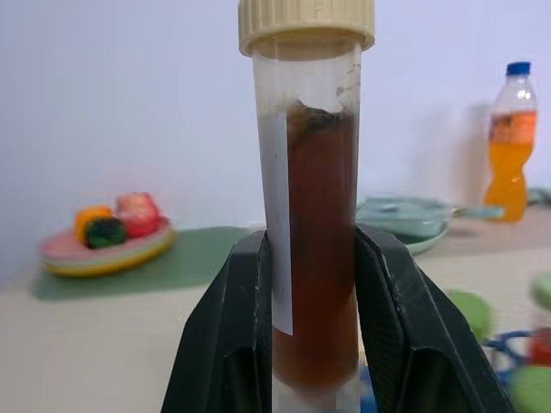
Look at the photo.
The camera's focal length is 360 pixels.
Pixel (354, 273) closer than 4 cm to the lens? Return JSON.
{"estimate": false}
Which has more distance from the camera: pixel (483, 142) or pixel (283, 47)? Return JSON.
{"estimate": "pixel (483, 142)"}
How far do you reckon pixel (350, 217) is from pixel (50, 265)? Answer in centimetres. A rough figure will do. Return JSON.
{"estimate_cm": 55}
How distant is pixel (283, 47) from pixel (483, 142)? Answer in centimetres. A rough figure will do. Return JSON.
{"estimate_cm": 66}
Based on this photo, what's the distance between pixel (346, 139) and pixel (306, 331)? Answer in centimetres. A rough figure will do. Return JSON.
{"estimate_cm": 5}
